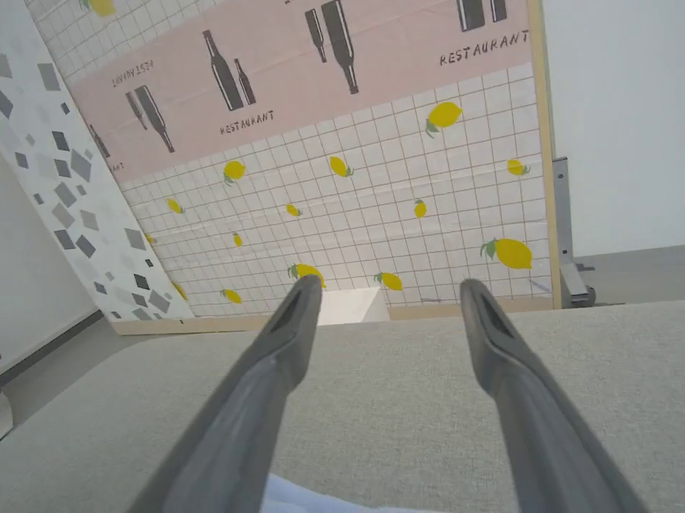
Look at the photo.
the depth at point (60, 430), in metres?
roughly 0.478 metres
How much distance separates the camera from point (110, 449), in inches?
roughly 15.9 inches
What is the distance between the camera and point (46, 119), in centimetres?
roughly 123.1 centimetres
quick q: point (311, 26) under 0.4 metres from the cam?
no
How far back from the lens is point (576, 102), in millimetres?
roughly 787 millimetres
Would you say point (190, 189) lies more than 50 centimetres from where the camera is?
yes
